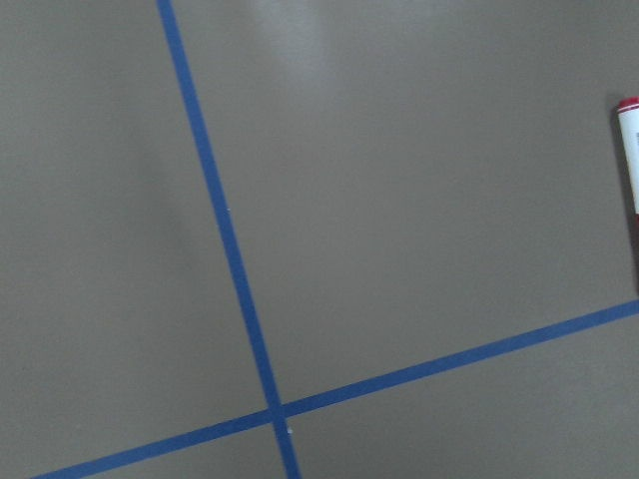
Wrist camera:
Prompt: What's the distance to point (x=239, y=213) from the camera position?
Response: Around 13 inches

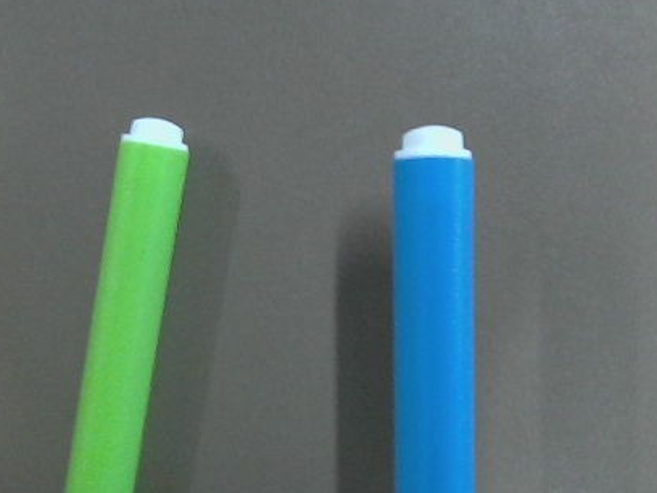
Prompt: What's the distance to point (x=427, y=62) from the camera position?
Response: Around 8 inches

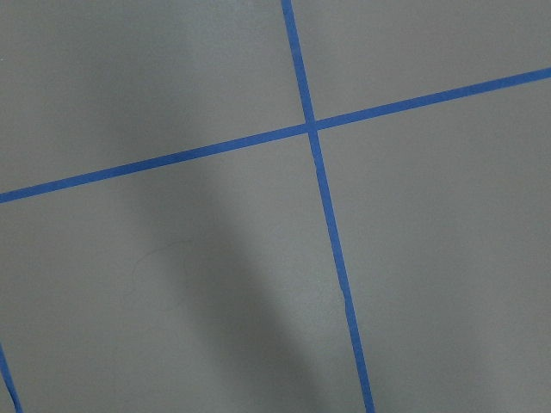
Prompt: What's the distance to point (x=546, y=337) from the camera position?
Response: Around 18 inches

